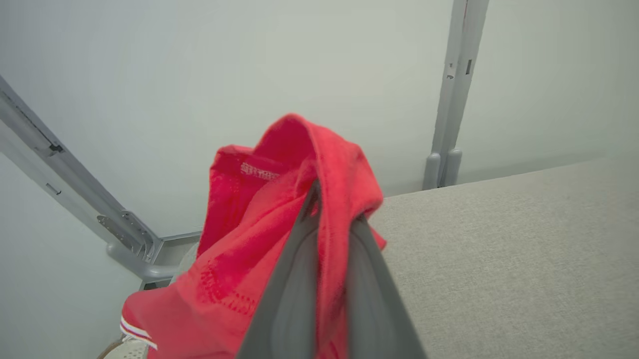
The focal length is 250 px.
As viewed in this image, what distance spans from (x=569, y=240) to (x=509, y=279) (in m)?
0.123

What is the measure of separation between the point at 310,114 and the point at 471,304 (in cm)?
49.3

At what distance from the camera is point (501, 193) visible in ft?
1.409

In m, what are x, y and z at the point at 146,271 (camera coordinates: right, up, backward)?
(-0.550, -0.319, -0.760)

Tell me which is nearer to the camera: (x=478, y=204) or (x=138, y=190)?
(x=478, y=204)

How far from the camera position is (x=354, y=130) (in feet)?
2.147

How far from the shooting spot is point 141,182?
707 mm

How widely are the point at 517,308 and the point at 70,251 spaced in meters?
0.860

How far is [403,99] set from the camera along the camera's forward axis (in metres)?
0.612

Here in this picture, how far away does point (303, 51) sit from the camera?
20.69 inches

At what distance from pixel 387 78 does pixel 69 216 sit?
82.5cm

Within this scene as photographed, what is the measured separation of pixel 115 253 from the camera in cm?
65.5

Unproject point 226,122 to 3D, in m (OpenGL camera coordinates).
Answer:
(-0.233, 0.124, -0.612)

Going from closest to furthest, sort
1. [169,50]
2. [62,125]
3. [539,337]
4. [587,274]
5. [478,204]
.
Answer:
[539,337], [587,274], [478,204], [169,50], [62,125]

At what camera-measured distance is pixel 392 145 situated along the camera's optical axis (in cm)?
69.6

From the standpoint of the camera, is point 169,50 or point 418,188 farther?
point 418,188

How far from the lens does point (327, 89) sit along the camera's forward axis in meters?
0.582
